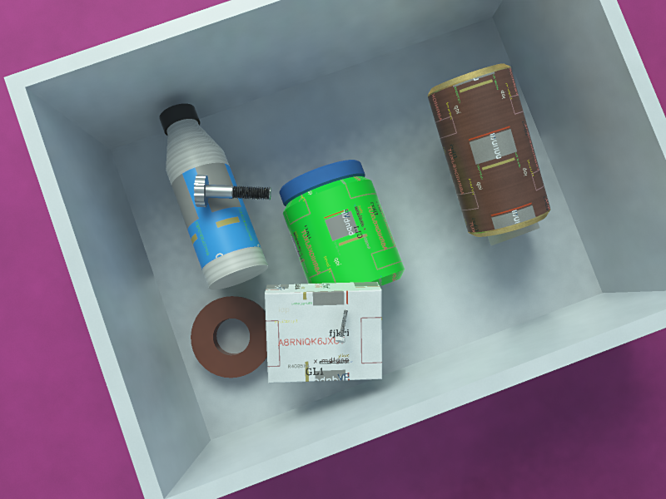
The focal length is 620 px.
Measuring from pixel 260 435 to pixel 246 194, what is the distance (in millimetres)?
188

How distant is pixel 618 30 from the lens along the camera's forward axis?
417 mm

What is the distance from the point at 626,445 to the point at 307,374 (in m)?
0.311

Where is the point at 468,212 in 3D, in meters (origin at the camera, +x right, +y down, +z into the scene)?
(0.106, -0.029, 0.486)

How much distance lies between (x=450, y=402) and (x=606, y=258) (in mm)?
235

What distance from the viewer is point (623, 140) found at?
1.478ft

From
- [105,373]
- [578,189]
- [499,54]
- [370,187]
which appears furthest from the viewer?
[499,54]

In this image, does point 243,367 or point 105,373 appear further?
point 243,367

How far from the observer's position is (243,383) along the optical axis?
556 mm

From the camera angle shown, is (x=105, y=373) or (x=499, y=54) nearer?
(x=105, y=373)

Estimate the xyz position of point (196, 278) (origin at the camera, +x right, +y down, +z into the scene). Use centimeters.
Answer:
(-12.4, 2.6, 56.3)

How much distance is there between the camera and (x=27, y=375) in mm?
555

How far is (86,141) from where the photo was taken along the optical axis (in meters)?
0.503

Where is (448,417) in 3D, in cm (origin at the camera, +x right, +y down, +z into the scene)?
(10.4, 15.1, 56.0)

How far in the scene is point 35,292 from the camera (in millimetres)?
562

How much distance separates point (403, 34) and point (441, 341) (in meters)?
0.277

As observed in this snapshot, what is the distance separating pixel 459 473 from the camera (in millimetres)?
556

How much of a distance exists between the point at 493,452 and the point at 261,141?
0.351m

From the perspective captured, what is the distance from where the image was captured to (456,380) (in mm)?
419

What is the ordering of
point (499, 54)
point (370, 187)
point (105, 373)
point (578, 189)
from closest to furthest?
point (105, 373)
point (370, 187)
point (578, 189)
point (499, 54)

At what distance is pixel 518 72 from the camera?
0.578 metres

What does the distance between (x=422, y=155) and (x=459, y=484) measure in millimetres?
300
